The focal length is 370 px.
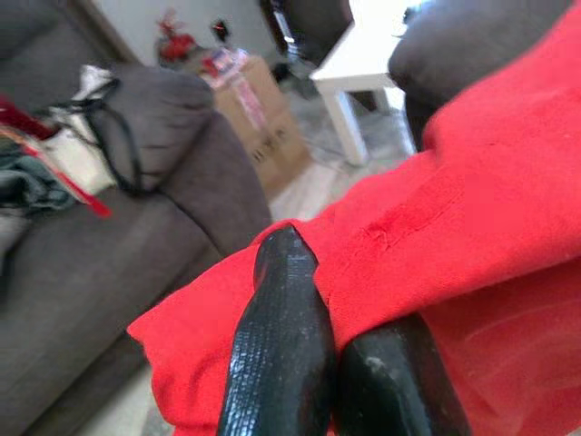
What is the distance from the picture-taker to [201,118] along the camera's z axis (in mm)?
780

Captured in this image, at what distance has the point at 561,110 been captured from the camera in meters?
0.069

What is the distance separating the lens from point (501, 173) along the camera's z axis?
62mm

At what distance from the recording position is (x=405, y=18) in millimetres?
966

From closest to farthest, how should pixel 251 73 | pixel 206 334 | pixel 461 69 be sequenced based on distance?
pixel 206 334 < pixel 461 69 < pixel 251 73

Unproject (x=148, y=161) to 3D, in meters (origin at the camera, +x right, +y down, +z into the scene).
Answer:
(-0.289, -0.112, 0.740)

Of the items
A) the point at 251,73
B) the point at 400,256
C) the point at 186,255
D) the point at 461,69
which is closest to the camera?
the point at 400,256

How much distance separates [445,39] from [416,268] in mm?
529

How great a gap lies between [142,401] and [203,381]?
1003mm

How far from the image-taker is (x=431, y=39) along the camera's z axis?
19.71 inches

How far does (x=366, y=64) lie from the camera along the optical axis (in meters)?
0.913

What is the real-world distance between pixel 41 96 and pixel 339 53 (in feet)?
2.646

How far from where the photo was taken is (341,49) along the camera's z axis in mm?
1027

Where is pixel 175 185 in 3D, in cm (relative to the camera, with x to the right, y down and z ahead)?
(-25.8, -6.9, 81.6)

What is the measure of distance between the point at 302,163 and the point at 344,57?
37.1 centimetres

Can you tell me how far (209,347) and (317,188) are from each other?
1107 mm

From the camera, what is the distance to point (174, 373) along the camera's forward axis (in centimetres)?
9.4

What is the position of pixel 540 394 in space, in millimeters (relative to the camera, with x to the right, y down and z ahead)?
(72, 52, 107)

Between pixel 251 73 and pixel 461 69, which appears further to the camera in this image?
pixel 251 73

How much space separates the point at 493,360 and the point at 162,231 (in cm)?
78.8

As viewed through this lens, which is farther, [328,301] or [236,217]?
[236,217]

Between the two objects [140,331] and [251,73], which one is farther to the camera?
[251,73]

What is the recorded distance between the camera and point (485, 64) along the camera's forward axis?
18.18 inches
